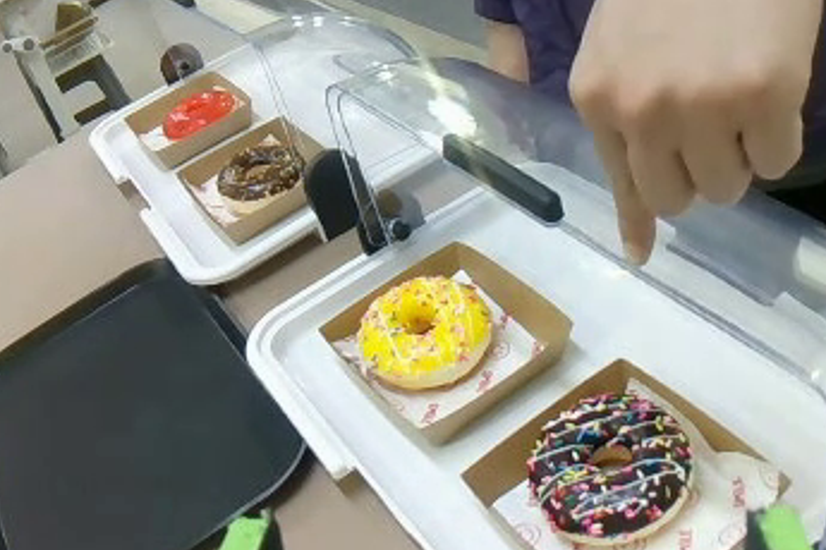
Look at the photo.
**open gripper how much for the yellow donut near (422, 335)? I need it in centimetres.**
9.3 cm, roughly.

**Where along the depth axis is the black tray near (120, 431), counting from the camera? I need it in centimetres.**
About 62.9 cm.

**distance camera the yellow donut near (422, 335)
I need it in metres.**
0.583 m.

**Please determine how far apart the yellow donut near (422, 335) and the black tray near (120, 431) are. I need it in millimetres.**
Looks like 260 mm.

